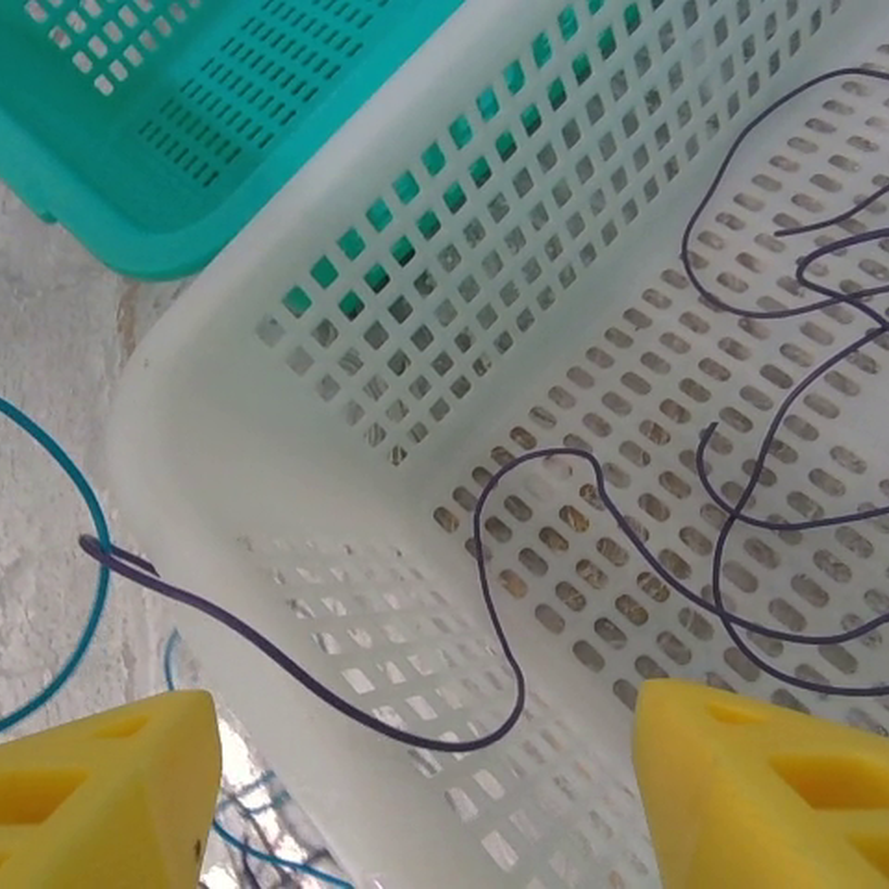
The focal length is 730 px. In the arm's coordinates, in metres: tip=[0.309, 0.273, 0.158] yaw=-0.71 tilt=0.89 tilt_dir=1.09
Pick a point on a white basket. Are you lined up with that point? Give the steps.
White basket: at (434, 313)
Where the gripper would land if lowered straight down: (532, 737)
Gap right in the picture ≈ -0.018 m
Gap up in the picture ≈ 0.121 m
Picture right, in the arm's axes = (cos(yaw), sin(yaw)) = (cos(-0.71), sin(-0.71)) = (0.758, -0.652)
Picture up, in the arm's axes = (-sin(yaw), cos(yaw)) = (0.652, 0.758)
Move = gap right × picture right + gap up × picture up = -0.018 × (0.758, -0.652) + 0.121 × (0.652, 0.758) = (0.065, 0.103) m
Target = tip + move = (0.309, 0.273) + (0.065, 0.103) = (0.374, 0.376) m
Distance to move = √(0.065² + 0.103²) = 0.122 m
Lined up (within 0.02 m)? 0.122 ≥ 0.02, so no
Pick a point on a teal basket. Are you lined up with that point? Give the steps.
Teal basket: at (145, 121)
Where the gripper would land if lowered straight down: (532, 737)
Gap right in the picture ≈ -0.179 m
Gap up in the picture ≈ 0.299 m
Picture right, in the arm's axes = (cos(yaw), sin(yaw)) = (cos(-0.71), sin(-0.71)) = (0.758, -0.652)
Picture up, in the arm's axes = (-sin(yaw), cos(yaw)) = (0.652, 0.758)
Move = gap right × picture right + gap up × picture up = -0.179 × (0.758, -0.652) + 0.299 × (0.652, 0.758) = (0.059, 0.343) m
Target = tip + move = (0.309, 0.273) + (0.059, 0.343) = (0.368, 0.616) m
Distance to move = √(0.059² + 0.343²) = 0.348 m
Lined up (within 0.02 m)? 0.348 ≥ 0.02, so no
